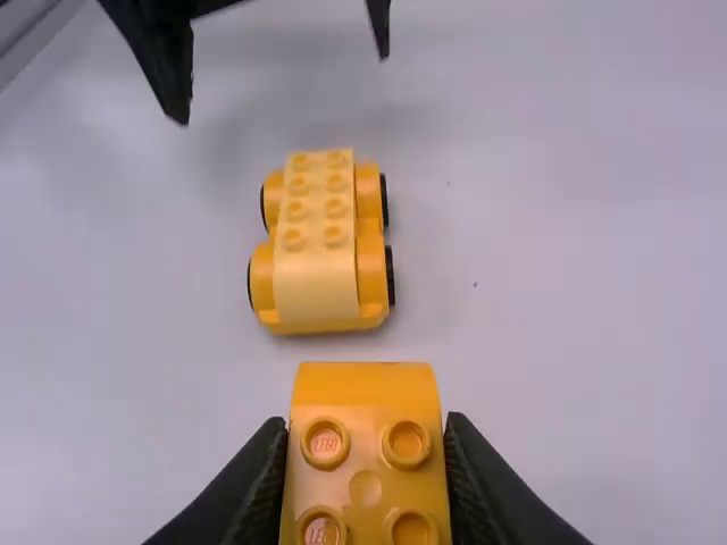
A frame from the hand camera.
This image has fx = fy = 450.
Say the depth of the spot at pixel x=649, y=270.
1. 196 millimetres
2. 396 millimetres
1
Say the depth of the orange block @ x=364, y=385.
1. 185 millimetres
2. 94 millimetres
2
Say the depth of the spot at pixel x=225, y=102.
1. 2757 millimetres
2. 1339 millimetres
3. 651 millimetres
4. 316 millimetres
4
